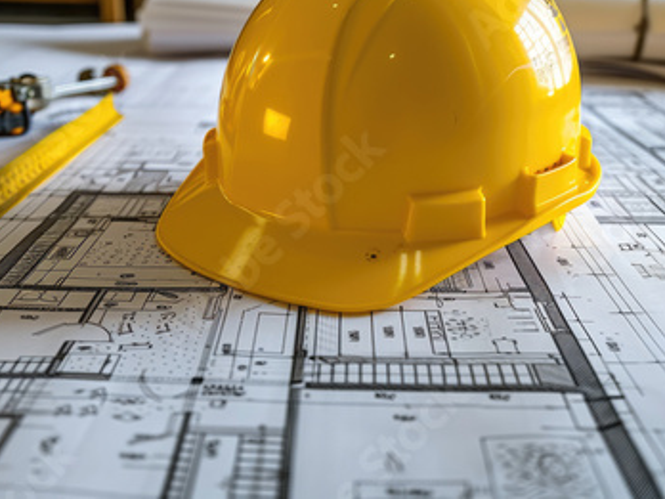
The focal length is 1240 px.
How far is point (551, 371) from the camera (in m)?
0.677
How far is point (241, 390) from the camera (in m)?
0.660
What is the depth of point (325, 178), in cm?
73.9
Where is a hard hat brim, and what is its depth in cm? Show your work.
Position in the image: (325, 253)
Edges: (161, 245), (581, 203)
Size in the image = √((581 - 161)² + (245 - 203)²) = 422 px
Physical size ≈ 25.7 cm
Depth = focal length × physical size / size in the image = 1240 × 25.7 / 422 = 75.5 cm
